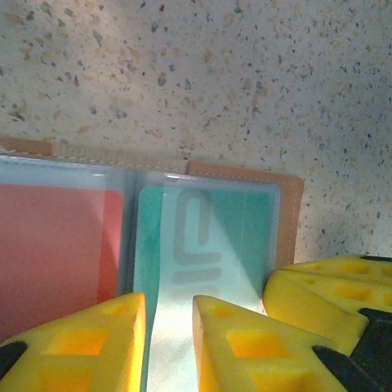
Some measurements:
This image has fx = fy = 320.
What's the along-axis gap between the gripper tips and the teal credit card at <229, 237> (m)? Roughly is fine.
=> Around 0.03m to go.
